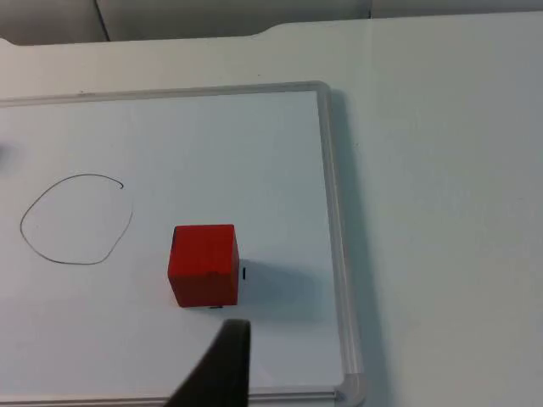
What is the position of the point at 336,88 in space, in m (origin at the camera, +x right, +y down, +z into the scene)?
(0.081, -0.161, 0.639)

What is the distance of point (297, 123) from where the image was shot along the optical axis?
591mm

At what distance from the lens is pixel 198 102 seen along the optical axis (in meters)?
0.63

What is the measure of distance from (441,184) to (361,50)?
258 millimetres

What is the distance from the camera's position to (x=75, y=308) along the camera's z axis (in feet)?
1.47

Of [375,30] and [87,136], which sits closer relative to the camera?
[87,136]

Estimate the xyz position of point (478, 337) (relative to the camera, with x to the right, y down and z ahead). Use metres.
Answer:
(0.164, 0.095, 0.413)

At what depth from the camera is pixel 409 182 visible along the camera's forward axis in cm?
52.8

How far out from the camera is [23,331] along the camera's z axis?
17.20 inches

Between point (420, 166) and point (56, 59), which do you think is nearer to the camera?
point (420, 166)

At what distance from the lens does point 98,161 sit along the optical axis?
1.858 ft

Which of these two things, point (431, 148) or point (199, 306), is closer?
point (199, 306)

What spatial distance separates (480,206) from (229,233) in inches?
9.86

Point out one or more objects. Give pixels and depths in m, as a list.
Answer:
- red cube (203, 264): 0.401 m
- circle (75, 218): 0.513 m

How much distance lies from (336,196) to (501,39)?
0.36 m

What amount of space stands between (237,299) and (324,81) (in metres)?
0.33

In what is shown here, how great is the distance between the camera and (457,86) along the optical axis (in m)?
0.63

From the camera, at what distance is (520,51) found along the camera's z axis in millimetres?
665
